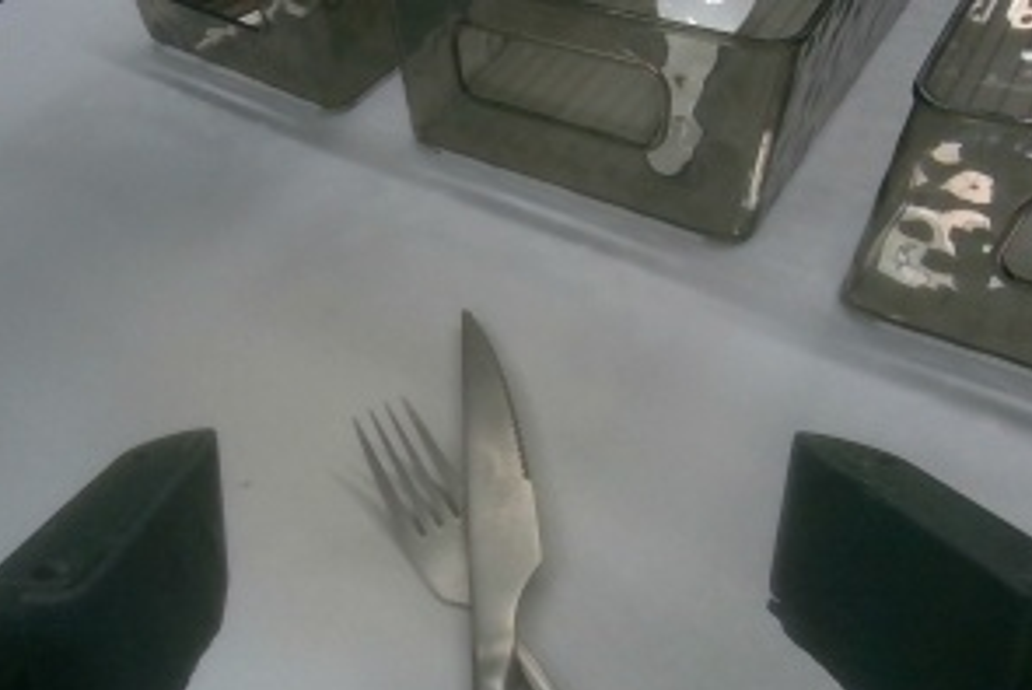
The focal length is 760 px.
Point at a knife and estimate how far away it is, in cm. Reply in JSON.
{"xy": [505, 551], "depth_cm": 21.0}
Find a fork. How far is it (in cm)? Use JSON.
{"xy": [418, 492], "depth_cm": 23.5}
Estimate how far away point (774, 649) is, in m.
0.194
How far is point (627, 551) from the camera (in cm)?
21.4
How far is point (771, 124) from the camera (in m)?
0.230
